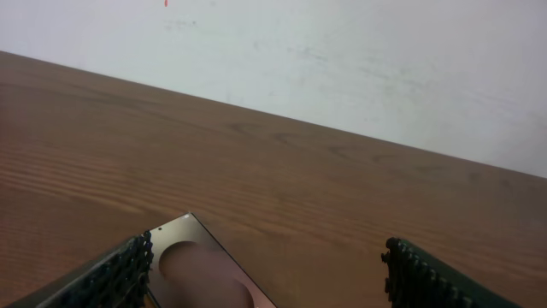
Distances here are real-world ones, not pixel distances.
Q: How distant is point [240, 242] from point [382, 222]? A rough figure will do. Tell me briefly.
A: The Euclidean distance from point [382, 222] to point [240, 242] measures 211 mm.
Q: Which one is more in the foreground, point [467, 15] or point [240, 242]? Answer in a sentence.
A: Between point [467, 15] and point [240, 242], the one more in the foreground is point [240, 242].
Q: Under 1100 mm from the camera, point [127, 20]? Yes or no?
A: yes
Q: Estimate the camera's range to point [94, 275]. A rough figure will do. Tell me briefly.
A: Point [94, 275] lies at roughly 69 mm from the camera.
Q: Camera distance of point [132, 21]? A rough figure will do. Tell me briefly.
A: The camera is separated from point [132, 21] by 519 mm.
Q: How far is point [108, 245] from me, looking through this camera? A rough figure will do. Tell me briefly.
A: The camera sees point [108, 245] at a depth of 258 mm.
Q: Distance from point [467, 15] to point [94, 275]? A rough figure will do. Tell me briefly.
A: The distance from point [94, 275] to point [467, 15] is 691 mm.
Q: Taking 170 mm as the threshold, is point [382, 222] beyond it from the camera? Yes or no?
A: yes
